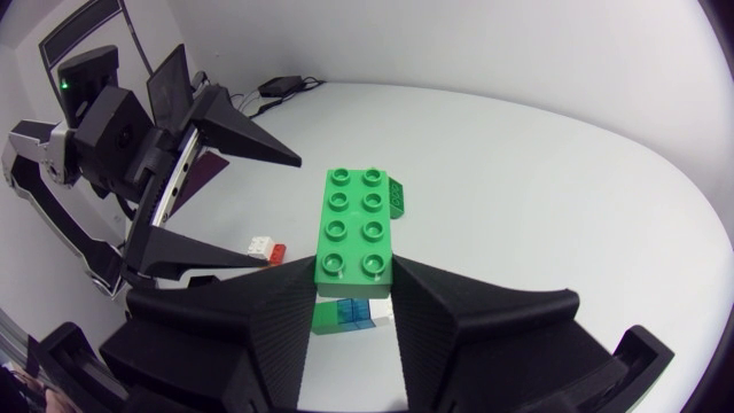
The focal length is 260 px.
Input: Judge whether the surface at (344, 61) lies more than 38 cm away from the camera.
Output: yes
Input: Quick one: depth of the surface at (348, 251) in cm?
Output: 10.4 cm
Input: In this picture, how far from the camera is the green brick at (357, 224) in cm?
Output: 11.5 cm
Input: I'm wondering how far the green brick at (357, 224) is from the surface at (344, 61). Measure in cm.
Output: 92.8 cm
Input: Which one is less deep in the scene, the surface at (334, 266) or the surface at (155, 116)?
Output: the surface at (334, 266)
